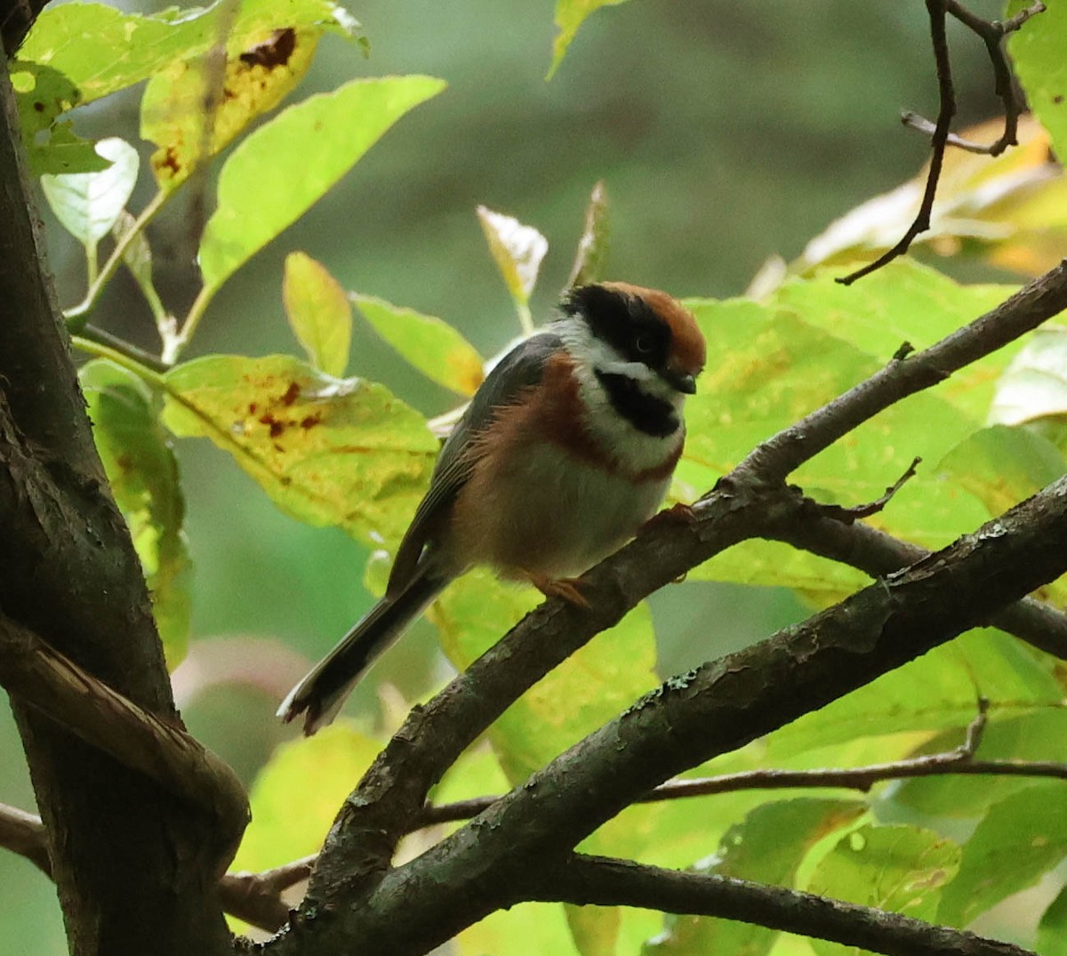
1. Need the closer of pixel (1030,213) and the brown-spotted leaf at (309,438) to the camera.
It's the brown-spotted leaf at (309,438).
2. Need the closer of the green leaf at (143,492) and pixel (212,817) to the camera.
It's pixel (212,817).
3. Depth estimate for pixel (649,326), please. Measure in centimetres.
Around 33.2 cm.
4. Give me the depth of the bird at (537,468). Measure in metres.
Around 0.326 m.
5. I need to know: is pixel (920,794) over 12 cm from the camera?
Yes.
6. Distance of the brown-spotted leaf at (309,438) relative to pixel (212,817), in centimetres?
Straight line: 8.2 cm.
